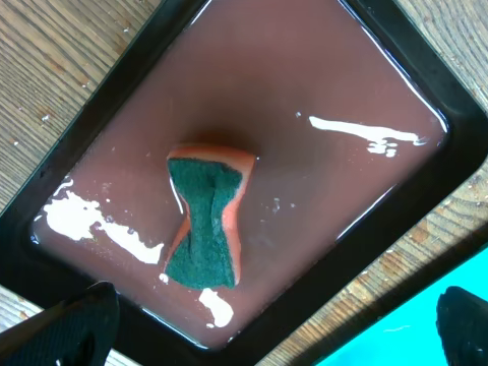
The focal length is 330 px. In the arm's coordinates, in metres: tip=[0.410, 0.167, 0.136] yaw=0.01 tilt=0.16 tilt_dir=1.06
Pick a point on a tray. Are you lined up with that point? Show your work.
Tray: at (35, 275)
Where the gripper would land: (261, 171)
Gap right in the image ≈ -0.151 m
Gap up in the image ≈ -0.064 m
Image right, in the arm's axes = (cos(yaw), sin(yaw)) = (cos(0.01), sin(0.01)) = (1.000, 0.010)
Image up, in the arm's axes = (-sin(yaw), cos(yaw)) = (-0.010, 1.000)
Move = gap right × image right + gap up × image up = -0.151 × (1.000, 0.010) + (-0.064) × (-0.010, 1.000) = (-0.150, -0.066) m
Goal = tip + move = (0.410, 0.167) + (-0.150, -0.066) = (0.260, 0.101) m
Distance to move = √((-0.150)² + (-0.066)²) = 0.164 m
Lined up (within 0.02 m)? 0.164 ≥ 0.02, so no
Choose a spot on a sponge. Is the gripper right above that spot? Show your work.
Sponge: at (210, 169)
Where the gripper would land: (261, 171)
Gap right in the image ≈ -0.030 m
Gap up in the image ≈ 0.010 m
Image right, in the arm's axes = (cos(yaw), sin(yaw)) = (cos(0.01), sin(0.01)) = (1.000, 0.010)
Image up, in the arm's axes = (-sin(yaw), cos(yaw)) = (-0.010, 1.000)
Move = gap right × image right + gap up × image up = -0.030 × (1.000, 0.010) + 0.010 × (-0.010, 1.000) = (-0.030, 0.010) m
Goal = tip + move = (0.410, 0.167) + (-0.030, 0.010) = (0.380, 0.177) m
Distance to move = √((-0.030)² + 0.010²) = 0.032 m
Lined up (within 0.02 m)? 0.032 ≥ 0.02, so no
